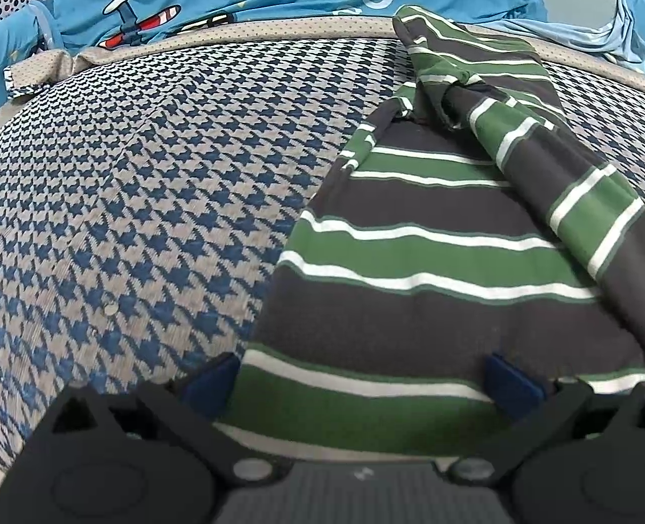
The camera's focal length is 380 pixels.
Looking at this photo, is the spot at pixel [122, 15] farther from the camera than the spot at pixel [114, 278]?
Yes
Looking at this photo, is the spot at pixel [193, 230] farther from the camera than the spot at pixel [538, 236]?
Yes
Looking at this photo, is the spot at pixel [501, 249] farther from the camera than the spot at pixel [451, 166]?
No
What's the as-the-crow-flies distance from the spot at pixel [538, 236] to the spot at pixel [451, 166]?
7.9 cm
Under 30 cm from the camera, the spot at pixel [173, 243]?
Yes
